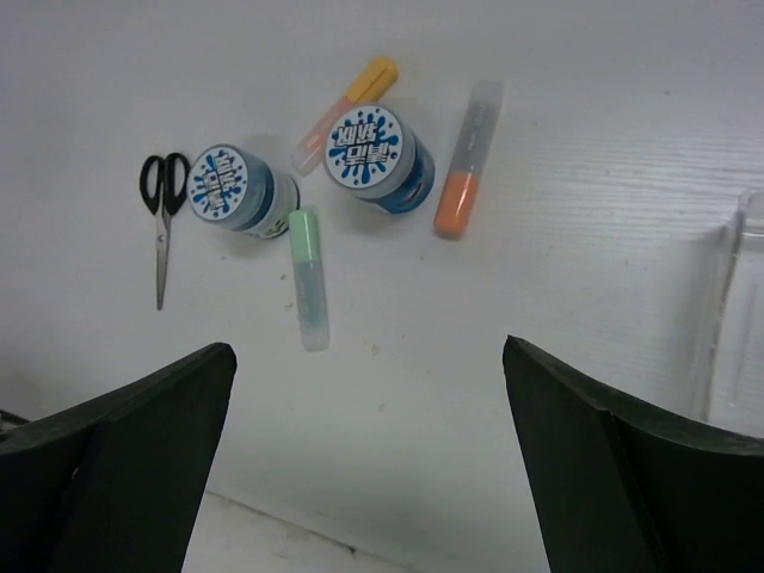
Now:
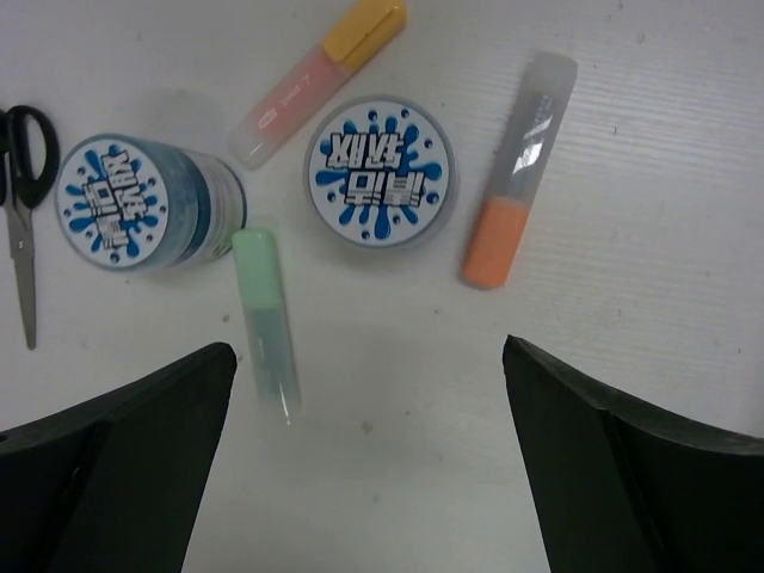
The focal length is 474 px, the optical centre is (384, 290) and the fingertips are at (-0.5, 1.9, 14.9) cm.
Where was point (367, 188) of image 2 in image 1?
[357, 155]
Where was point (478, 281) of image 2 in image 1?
[446, 228]
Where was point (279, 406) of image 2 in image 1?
[315, 335]
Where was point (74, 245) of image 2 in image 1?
[194, 210]
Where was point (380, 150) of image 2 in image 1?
[364, 133]
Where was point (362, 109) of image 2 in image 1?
[354, 111]
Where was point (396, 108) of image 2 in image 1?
[373, 108]
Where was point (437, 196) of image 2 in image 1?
[396, 154]
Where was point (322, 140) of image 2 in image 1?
[333, 131]
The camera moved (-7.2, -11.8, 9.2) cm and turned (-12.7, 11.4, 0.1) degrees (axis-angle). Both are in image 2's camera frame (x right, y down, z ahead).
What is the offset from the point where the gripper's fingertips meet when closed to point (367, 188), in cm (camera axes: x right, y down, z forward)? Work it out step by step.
Match in image 1: (357, 155)
Lens distortion: small
Corrected for the turn = (357, 155) rotated by (12.7, -11.4, -0.1) degrees = (252, 24)
Parallax in y = 24 - 188 = -164 px
Pixels from centre = 24 - 290 = -266 px
Depth = (focal length * move down - pixels from centre * move ahead) / parallax = (474 * (-11.8) - (-266) * 9.2) / (-164) = (-5593.2 - (-2447.2)) / (-164) = -3146 / (-164) = 19.2 cm
Right of the camera = (x - centre x) * depth / focal length = (367 - 384) * 19.2 / 474 = -0.7 cm
Down from the camera = (y - centre y) * depth / focal length = (188 - 290) * 19.2 / 474 = -4.1 cm
From the fingertips = (right, down, depth) - fingertips = (-0.7, -4.1, 19.2) - (-0.5, 1.9, 14.9) = (-0.2, -6.0, 4.3) cm
Is that point where the fingertips would close? no
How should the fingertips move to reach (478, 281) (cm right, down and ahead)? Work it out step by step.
Match in image 1: (446, 228)
Lens distortion: small
Corrected for the turn = (446, 228) rotated by (12.7, -11.4, -0.1) degrees = (351, 116)
Parallax in y = 116 - 281 = -165 px
Pixels from centre = 116 - 290 = -174 px
Depth = (focal length * move down - pixels from centre * move ahead) / parallax = (474 * (-11.8) - (-174) * 9.2) / (-165) = (-5593.2 - (-1600.8)) / (-165) = -3992.4 / (-165) = 24.2 cm
Right of the camera = (x - centre x) * depth / focal length = (478 - 384) * 24.2 / 474 = 4.8 cm
Down from the camera = (y - centre y) * depth / focal length = (281 - 290) * 24.2 / 474 = -0.5 cm
From the fingertips = (right, down, depth) - fingertips = (4.8, -0.5, 24.2) - (-0.5, 1.9, 14.9) = (5.3, -2.4, 9.3) cm
Is that point where the fingertips would close? no
